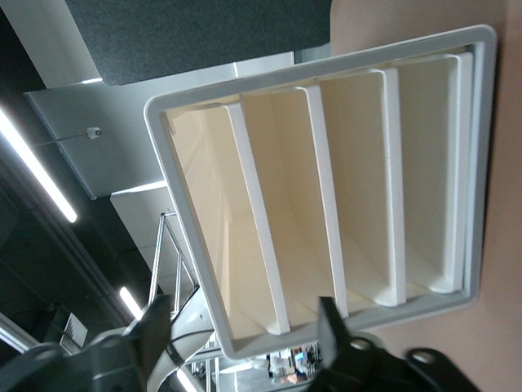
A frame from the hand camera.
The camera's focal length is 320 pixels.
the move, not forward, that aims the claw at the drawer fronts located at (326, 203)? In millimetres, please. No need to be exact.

right: 70 mm / up: 46 mm

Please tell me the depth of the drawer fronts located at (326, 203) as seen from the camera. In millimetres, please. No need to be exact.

roughly 303 mm

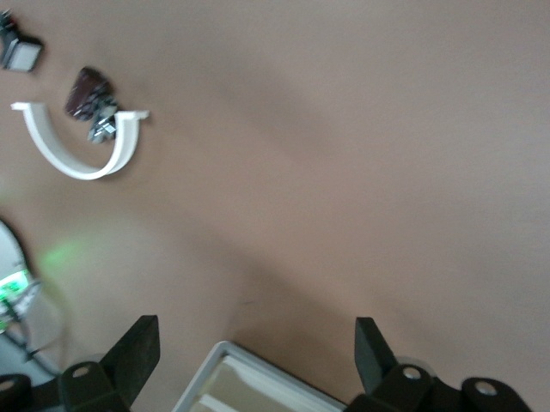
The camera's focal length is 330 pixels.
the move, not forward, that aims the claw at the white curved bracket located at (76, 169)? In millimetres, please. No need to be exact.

left: 261 mm / up: 91 mm

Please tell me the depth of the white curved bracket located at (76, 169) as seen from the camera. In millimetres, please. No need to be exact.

roughly 445 mm

